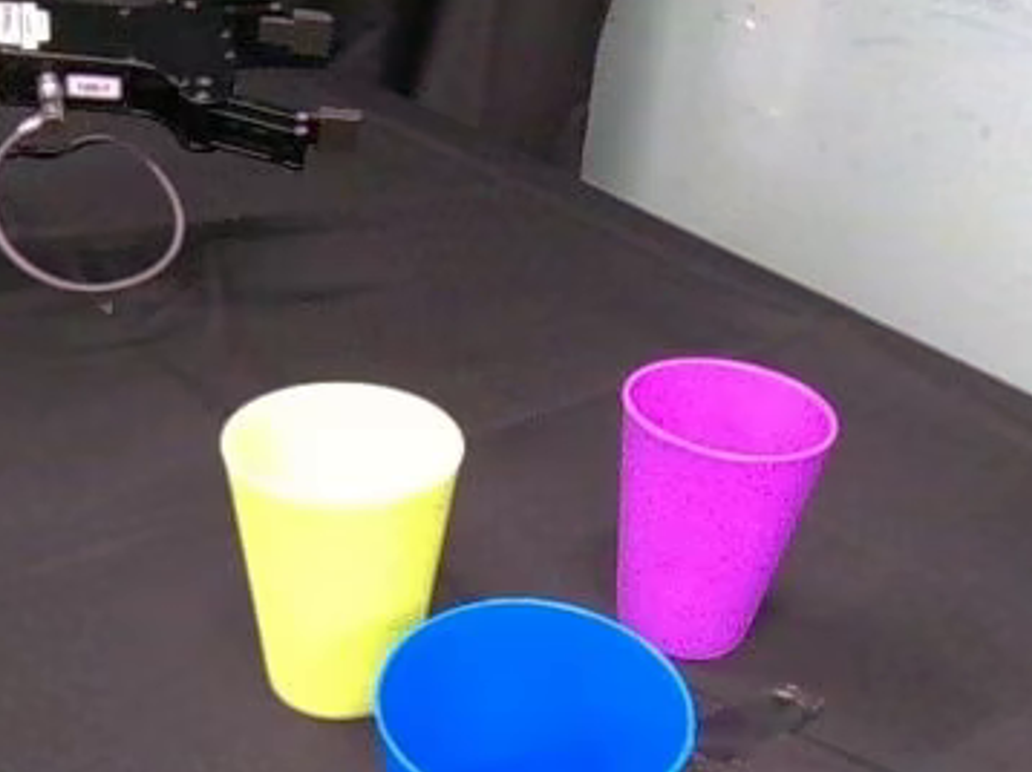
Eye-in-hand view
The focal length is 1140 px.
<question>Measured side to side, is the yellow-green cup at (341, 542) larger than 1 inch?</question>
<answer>yes</answer>
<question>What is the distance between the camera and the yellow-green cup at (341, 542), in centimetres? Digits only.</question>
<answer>28.2</answer>
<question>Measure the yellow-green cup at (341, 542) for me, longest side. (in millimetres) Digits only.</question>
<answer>95</answer>
